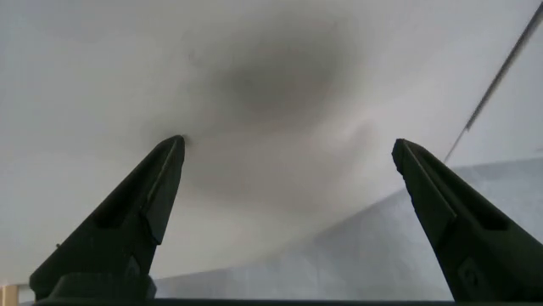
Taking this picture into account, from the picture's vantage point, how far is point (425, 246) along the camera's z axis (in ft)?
1.88

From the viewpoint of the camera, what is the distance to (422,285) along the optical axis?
0.56m
